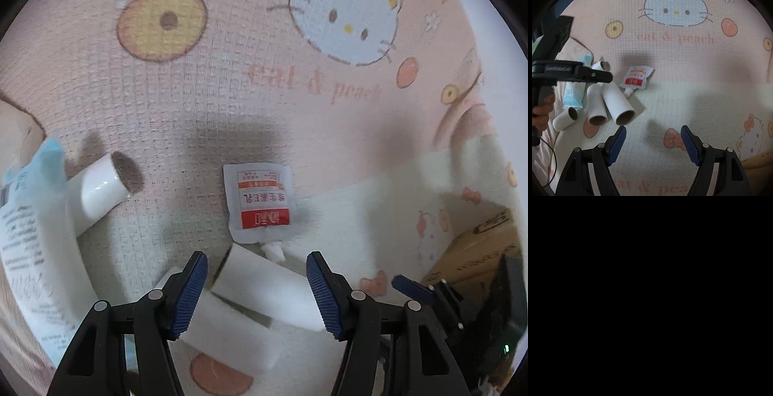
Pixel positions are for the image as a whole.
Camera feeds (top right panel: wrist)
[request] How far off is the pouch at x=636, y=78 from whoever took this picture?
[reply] 220 millimetres.
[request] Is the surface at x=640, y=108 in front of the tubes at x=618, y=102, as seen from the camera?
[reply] No.
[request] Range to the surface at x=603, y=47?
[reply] 243 millimetres.
